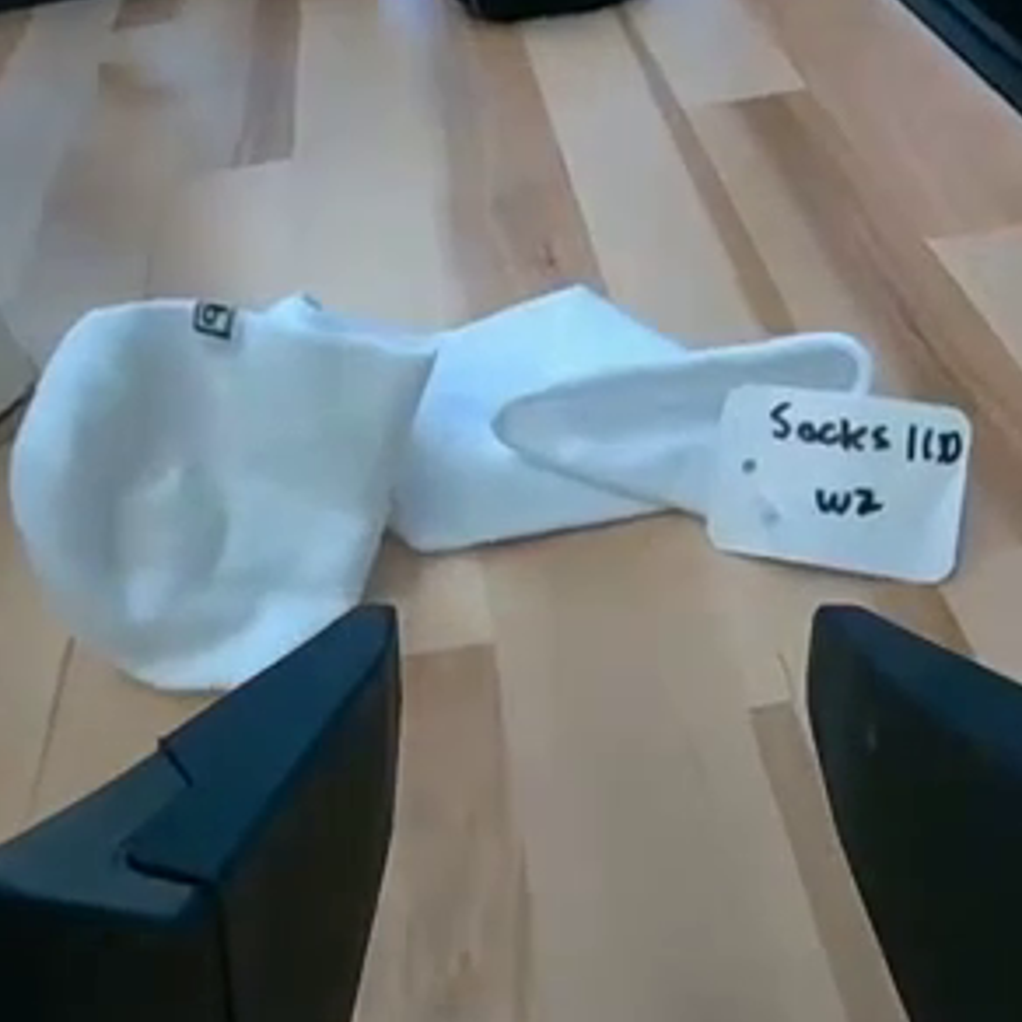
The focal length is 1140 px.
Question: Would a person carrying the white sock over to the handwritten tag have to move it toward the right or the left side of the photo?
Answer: Right.

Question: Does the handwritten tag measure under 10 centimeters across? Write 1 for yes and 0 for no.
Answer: 1

